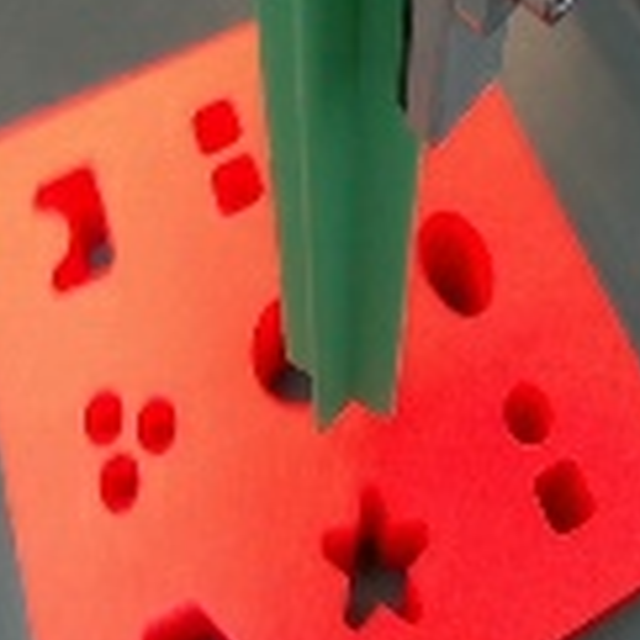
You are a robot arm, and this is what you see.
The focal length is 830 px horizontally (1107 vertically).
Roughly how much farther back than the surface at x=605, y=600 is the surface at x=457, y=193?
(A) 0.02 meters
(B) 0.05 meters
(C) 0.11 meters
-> (B) 0.05 meters
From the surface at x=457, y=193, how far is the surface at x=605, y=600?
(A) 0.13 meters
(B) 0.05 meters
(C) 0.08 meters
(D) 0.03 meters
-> (A) 0.13 meters
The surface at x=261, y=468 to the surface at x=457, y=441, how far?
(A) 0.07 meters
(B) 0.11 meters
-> (A) 0.07 meters
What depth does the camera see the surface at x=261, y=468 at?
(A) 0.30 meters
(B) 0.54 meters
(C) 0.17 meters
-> (A) 0.30 meters
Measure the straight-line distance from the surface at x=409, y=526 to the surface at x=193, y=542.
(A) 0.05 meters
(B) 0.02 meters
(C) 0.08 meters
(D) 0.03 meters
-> (C) 0.08 meters
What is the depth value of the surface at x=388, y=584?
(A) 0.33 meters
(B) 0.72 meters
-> (A) 0.33 meters
